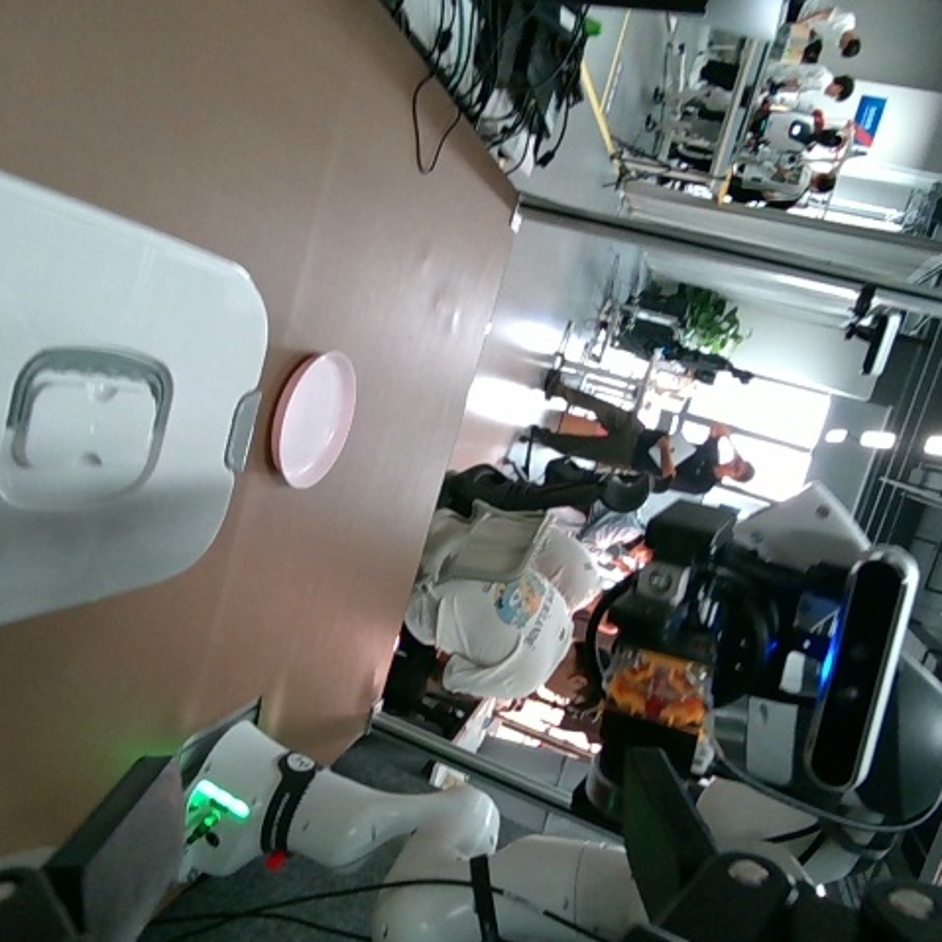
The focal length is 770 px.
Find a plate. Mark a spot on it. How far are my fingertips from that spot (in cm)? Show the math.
Where the fingertips would meet: at (409, 768), depth ≈ 16.4 cm
Plate: at (317, 402), depth ≈ 99.0 cm
Forward = object depth − fingertip depth = 99.0 − 16.4 = 82.6 cm
Right of the fingertips ≈ -17.1 cm
Down from the fingertips ≈ -16.3 cm
Distance = √(forward² + right² + down²) = √(82.6² + (-17.1)² + (-16.3)²) = 85.9 cm
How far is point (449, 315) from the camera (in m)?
1.380
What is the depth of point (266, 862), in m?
1.060
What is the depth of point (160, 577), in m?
0.560
